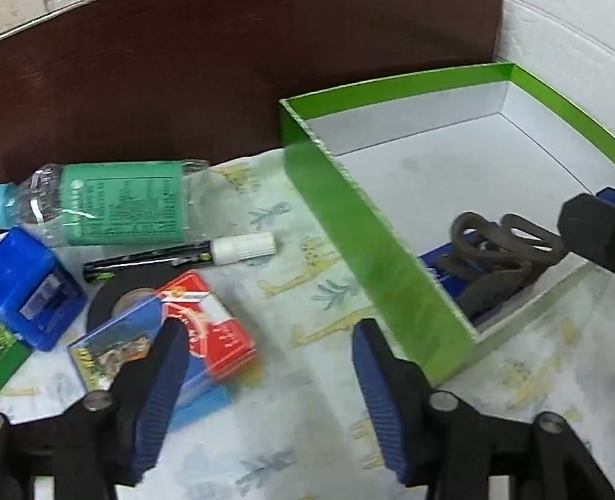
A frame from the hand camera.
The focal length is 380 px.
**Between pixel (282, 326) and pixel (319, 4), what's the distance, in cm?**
21.5cm

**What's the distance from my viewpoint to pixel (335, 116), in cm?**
28.7cm

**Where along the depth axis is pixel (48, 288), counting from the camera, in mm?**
186mm

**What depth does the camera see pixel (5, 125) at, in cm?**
18.2cm

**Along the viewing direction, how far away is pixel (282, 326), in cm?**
22.4cm

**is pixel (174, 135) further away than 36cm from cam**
no

